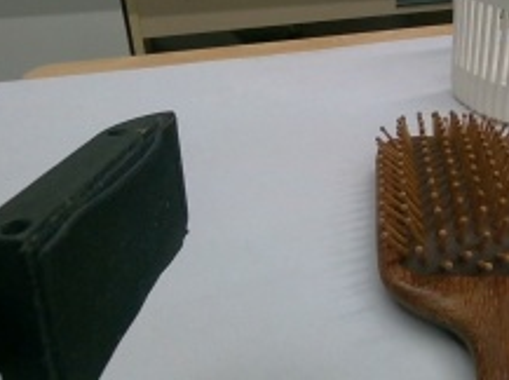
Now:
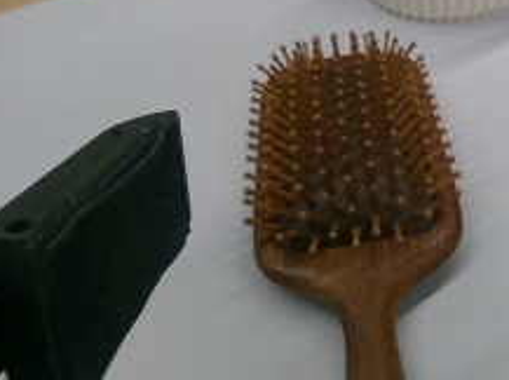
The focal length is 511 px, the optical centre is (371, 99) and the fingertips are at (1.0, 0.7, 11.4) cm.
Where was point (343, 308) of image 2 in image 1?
[472, 326]
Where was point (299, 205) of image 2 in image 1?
[420, 237]
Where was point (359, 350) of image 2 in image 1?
[492, 362]
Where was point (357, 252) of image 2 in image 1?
[481, 282]
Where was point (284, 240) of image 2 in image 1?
[412, 262]
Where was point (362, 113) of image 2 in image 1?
[472, 169]
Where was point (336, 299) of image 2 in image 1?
[464, 317]
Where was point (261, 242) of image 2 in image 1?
[388, 263]
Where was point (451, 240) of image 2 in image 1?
out of view
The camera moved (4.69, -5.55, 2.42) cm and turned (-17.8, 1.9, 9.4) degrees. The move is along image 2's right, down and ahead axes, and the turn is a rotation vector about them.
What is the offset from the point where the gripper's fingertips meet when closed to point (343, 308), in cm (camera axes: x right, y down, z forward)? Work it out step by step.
In image 1: (472, 326)
Lens distortion: small
Corrected for the turn = (472, 326) rotated by (17.8, -1.9, -9.4) degrees = (468, 138)
Disparity in y = 138 - 308 = -170 px
Pixels from centre = 138 - 99 = 39 px
Depth = (focal length · move down - pixels from centre · move ahead) / disparity = (511 · (-5.55) - 39 · 2.42) / (-170) = (-2836.05 - 94.38) / (-170) = -2930.43 / (-170) = 17.2 cm
Right of the camera = (x - centre x) · depth / focal length = (343 - 371) · 17.2 / 511 = -0.9 cm
Down from the camera = (y - centre y) · depth / focal length = (308 - 99) · 17.2 / 511 = 7.0 cm
From the fingertips = (right, down, depth) - fingertips = (-0.9, 7.0, 17.2) - (1.0, 0.7, 11.4) = (-1.9, 6.3, 5.8) cm
If I closed now, would that point be between the fingertips? no
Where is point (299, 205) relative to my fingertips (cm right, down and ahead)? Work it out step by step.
In image 1: (420, 237)
Lens distortion: small
Corrected for the turn = (420, 237) rotated by (17.8, -1.9, -9.4) degrees = (410, 67)
Disparity in y = 67 - 205 = -138 px
Pixels from centre = 67 - 99 = -32 px
Depth = (focal length · move down - pixels from centre · move ahead) / disparity = (511 · (-5.55) - (-32) · 2.42) / (-138) = (-2836.05 - (-77.44)) / (-138) = -2758.61 / (-138) = 20.0 cm
Right of the camera = (x - centre x) · depth / focal length = (299 - 371) · 20.0 / 511 = -2.8 cm
Down from the camera = (y - centre y) · depth / focal length = (205 - 99) · 20.0 / 511 = 4.1 cm
From the fingertips = (right, down, depth) - fingertips = (-2.8, 4.1, 20.0) - (1.0, 0.7, 11.4) = (-3.8, 3.4, 8.6) cm
If I closed now, would that point be between the fingertips? no
